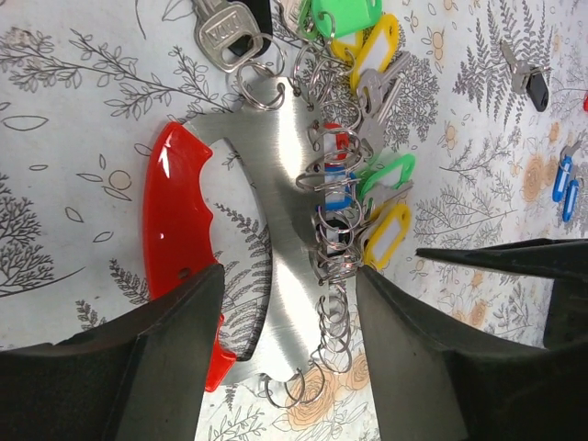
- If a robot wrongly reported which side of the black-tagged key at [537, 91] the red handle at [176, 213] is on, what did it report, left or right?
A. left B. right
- B
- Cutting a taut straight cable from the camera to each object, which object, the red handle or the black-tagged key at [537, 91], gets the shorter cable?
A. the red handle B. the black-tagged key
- A
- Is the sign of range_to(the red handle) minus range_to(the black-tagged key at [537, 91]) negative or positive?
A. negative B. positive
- A
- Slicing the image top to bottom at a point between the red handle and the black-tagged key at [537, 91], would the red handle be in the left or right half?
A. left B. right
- A
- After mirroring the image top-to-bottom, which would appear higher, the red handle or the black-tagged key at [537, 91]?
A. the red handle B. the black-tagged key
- A
